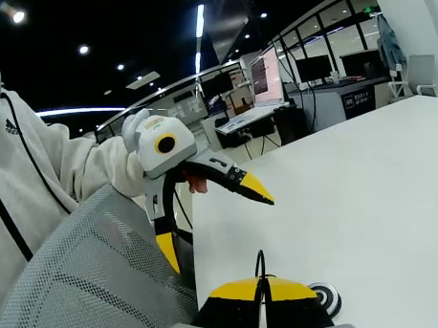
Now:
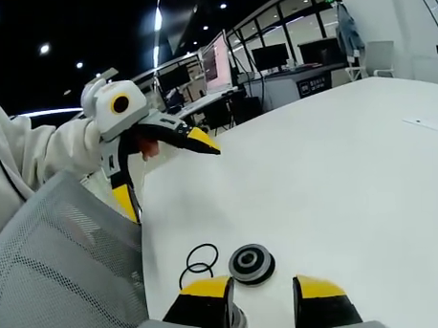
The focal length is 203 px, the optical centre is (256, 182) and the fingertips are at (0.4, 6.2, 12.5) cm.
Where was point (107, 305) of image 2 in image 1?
[156, 321]
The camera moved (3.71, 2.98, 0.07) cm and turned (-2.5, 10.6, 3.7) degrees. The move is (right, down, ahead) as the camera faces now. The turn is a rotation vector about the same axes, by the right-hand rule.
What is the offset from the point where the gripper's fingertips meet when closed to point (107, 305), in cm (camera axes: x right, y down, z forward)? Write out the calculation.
In image 1: (156, 321)
Lens distortion: too large to triangulate
Depth ≈ 16.8 cm
Right of the camera ≈ -18.9 cm
Down from the camera ≈ 15.6 cm
From the fingertips = (right, down, depth) - fingertips = (-18.9, 15.6, 16.8) - (0.4, 6.2, 12.5) = (-19.3, 9.4, 4.3) cm
Between the fingers? no
